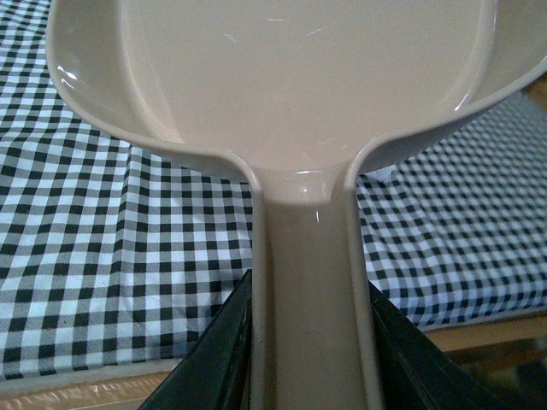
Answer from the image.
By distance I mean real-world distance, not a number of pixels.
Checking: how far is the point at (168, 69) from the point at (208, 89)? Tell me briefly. About 27 mm apart.
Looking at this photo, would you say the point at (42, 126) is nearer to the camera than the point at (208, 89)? no
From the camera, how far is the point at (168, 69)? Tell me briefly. 184 mm, roughly.
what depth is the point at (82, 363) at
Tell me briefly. Looks like 257 mm.
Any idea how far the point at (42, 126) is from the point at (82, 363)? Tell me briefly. Close to 252 mm.
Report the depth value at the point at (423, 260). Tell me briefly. Roughly 379 mm from the viewpoint.
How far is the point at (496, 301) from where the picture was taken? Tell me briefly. Roughly 384 mm from the viewpoint.
